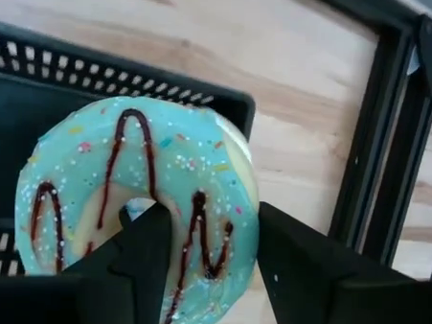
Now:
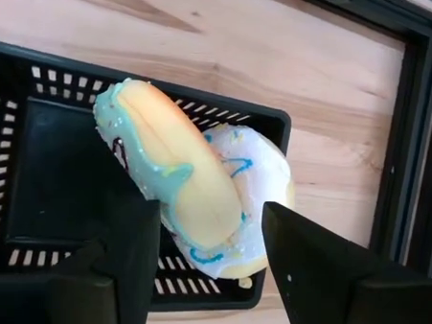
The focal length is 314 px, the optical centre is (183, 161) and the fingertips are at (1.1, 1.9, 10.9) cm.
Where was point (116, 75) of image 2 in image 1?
[63, 46]
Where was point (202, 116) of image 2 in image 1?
[165, 95]
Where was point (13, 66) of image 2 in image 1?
out of view
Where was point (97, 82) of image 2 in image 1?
[46, 54]
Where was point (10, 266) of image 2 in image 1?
out of view
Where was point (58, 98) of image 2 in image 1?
[8, 69]
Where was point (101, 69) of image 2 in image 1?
[46, 38]
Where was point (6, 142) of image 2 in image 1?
out of view
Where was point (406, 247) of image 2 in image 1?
[363, 235]
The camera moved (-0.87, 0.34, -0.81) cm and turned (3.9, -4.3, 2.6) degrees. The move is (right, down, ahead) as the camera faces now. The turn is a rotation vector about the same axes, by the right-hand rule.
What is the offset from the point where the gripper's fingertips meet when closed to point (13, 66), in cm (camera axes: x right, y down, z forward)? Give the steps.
In image 1: out of view, so can't triangulate
Depth by eye ~ 13.8 cm
Right of the camera = (x - centre x) * depth / focal length = (13 - 183) * 13.8 / 314 = -7.5 cm
Down from the camera = (y - centre y) * depth / focal length = (66 - 161) * 13.8 / 314 = -4.2 cm
Offset = (right, down, depth) - fingertips = (-7.5, -4.2, 13.8) - (1.1, 1.9, 10.9) = (-8.6, -6.1, 2.9) cm
Between the fingers? no
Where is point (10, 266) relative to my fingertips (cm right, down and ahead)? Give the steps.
In image 1: out of view, so can't triangulate
Depth by eye ~ 17.1 cm
Right of the camera = (x - centre x) * depth / focal length = (10 - 183) * 17.1 / 314 = -9.4 cm
Down from the camera = (y - centre y) * depth / focal length = (266 - 161) * 17.1 / 314 = 5.7 cm
Offset = (right, down, depth) - fingertips = (-9.4, 5.7, 17.1) - (1.1, 1.9, 10.9) = (-10.5, 3.8, 6.2) cm
Between the fingers? no
